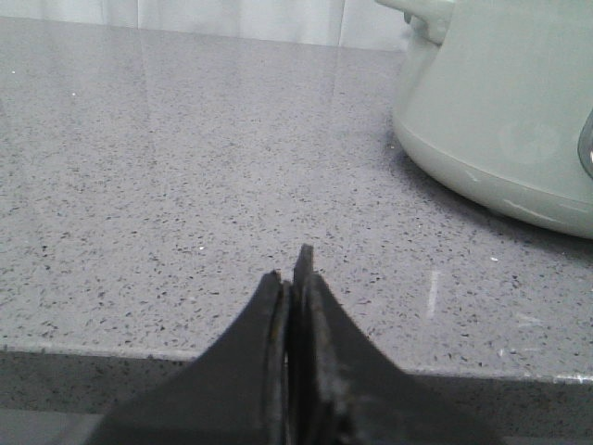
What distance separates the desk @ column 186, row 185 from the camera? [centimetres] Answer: 29.6 centimetres.
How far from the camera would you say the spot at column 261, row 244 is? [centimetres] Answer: 24.5 centimetres.
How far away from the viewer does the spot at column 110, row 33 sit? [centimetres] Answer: 68.1 centimetres.
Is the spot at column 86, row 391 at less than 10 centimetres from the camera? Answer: Nope.
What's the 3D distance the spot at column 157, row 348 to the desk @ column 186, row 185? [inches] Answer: 5.3 inches.
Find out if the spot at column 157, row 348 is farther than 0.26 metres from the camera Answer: Nope.
